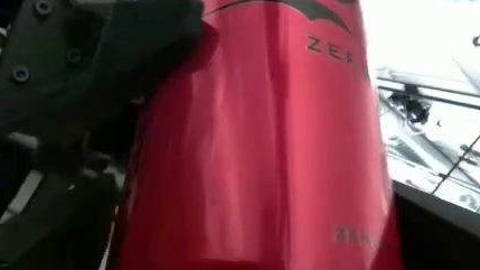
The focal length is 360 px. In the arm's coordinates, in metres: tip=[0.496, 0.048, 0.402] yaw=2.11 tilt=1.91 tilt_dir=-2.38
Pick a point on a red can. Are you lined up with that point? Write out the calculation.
Red can: pixel (257, 232)
Where the gripper would land if it went straight down: below the picture
Error right in the picture ≈ 0.001 m
Error up in the picture ≈ -0.040 m (measured parallel to the ground, though from here the point appears above the landing spot)
Picture right, in the arm's axes = (cos(yaw), sin(yaw)) = (cos(2.11), sin(2.11)) = (-0.513, 0.858)
Picture up, in the arm's axes = (-sin(yaw), cos(yaw)) = (-0.858, -0.513)
Move = error right × picture right + error up × picture up = 0.001 × (-0.513, 0.858) + (-0.040) × (-0.858, -0.513) = (0.034, 0.021) m
Target = tip + move = (0.496, 0.048) + (0.034, 0.021) = (0.530, 0.069) m
Distance to move = √(0.034² + 0.021²) = 0.040 m
Lined up (within 0.02 m)? 0.040 ≥ 0.02, so no
